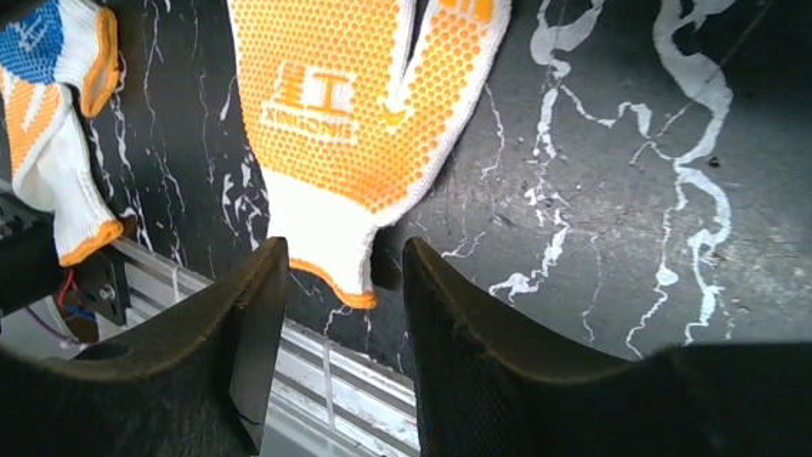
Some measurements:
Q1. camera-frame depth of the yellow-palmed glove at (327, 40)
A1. I'd say 24.5 cm.

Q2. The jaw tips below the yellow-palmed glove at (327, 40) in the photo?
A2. Yes.

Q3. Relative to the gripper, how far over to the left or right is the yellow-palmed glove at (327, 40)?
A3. Approximately 1.0 cm left.

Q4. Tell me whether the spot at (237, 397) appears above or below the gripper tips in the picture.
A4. The spot at (237, 397) appears below the gripper tips in the picture.

